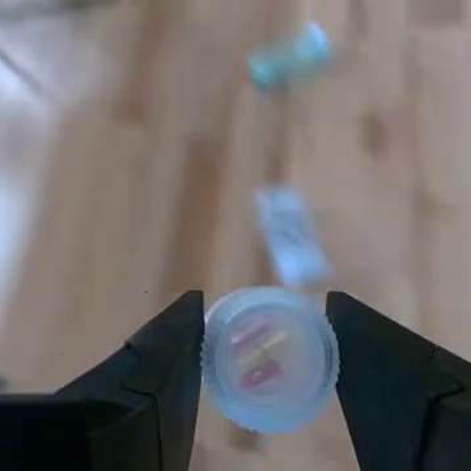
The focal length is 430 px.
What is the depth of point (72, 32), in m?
0.459
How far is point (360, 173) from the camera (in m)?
0.311
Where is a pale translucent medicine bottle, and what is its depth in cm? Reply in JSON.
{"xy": [268, 360], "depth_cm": 9.1}
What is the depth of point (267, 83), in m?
0.356
